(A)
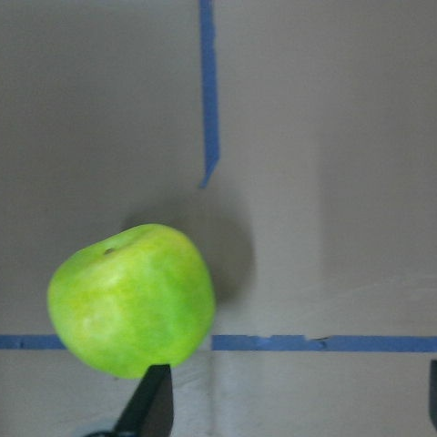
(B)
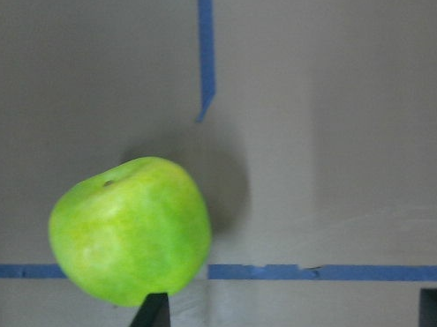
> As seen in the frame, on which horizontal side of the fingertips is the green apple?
Left.
